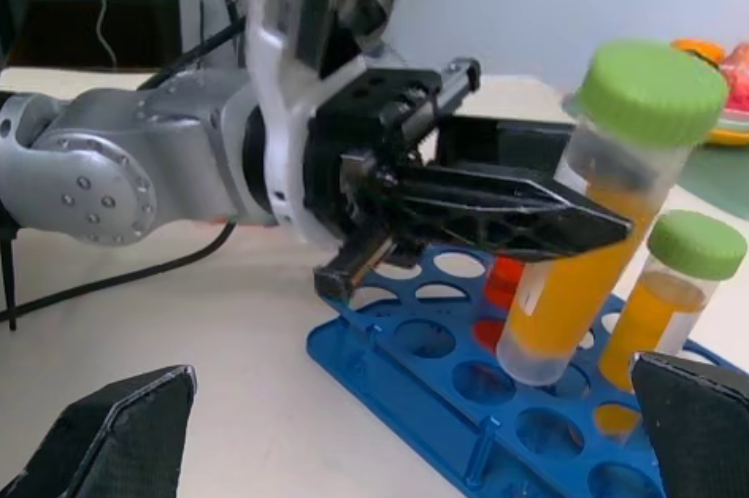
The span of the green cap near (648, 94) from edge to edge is 3.7 cm.
